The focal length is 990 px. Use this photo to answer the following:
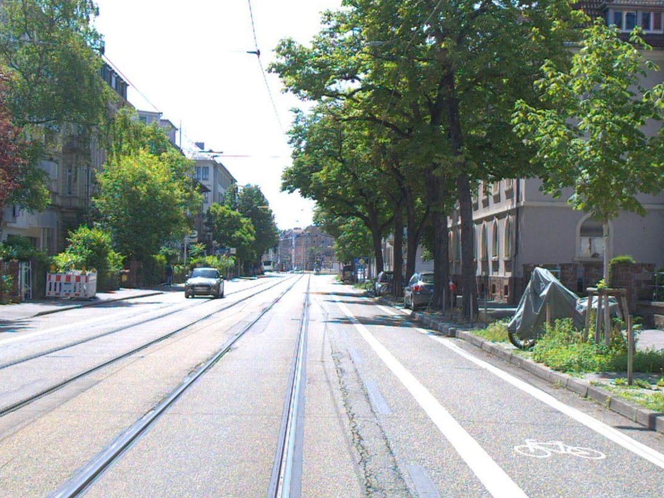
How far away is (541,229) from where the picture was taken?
41.1 meters

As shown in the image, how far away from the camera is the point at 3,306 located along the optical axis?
34619mm

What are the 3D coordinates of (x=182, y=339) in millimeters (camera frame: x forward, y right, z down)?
(21365, -3261, 1860)

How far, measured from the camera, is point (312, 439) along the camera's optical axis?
29.5 ft

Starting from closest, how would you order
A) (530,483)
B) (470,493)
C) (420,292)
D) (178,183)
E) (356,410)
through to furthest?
(470,493) < (530,483) < (356,410) < (420,292) < (178,183)

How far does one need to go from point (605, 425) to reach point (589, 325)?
6.33 m

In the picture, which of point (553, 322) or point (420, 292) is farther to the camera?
point (420, 292)

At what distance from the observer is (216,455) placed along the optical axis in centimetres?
816

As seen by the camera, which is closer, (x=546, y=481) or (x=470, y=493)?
(x=470, y=493)

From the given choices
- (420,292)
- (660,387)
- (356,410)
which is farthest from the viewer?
(420,292)

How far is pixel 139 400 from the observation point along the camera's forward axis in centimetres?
1141

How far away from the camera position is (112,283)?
56.6 m

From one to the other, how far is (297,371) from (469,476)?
799cm

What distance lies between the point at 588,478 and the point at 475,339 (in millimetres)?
14414

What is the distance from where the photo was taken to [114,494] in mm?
6553

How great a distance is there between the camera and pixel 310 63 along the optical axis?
109 feet

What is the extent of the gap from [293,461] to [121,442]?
1.80 metres

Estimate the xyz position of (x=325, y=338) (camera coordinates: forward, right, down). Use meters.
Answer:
(22.26, -0.15, 1.93)

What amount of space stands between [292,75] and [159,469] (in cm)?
2688

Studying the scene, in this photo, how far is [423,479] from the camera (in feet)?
23.8

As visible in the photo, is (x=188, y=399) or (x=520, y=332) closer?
(x=188, y=399)

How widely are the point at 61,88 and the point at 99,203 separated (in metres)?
22.5

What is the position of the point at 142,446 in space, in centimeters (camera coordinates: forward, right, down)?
(843, -163, 162)
